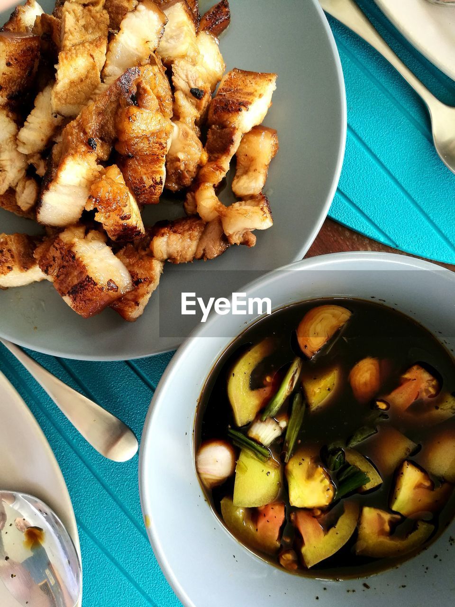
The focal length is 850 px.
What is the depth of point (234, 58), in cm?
42.2
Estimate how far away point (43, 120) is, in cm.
39.9
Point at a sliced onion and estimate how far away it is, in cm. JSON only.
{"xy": [215, 462], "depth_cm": 37.4}
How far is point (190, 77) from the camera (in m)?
0.403
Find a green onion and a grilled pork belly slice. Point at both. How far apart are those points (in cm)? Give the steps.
Green onion: pixel (294, 425), depth ~ 37.5 cm
Grilled pork belly slice: pixel (80, 155), depth ~ 37.9 cm
Gap in the image plane ~ 15.3 cm
Depth gap = 37.9 - 37.5 = 0.4 cm
Total distance = sqrt(gap in the image plane**2 + depth gap**2) = sqrt(15.3**2 + 0.4**2) = 15.3 cm
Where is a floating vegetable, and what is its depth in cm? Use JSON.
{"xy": [242, 384], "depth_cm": 37.8}
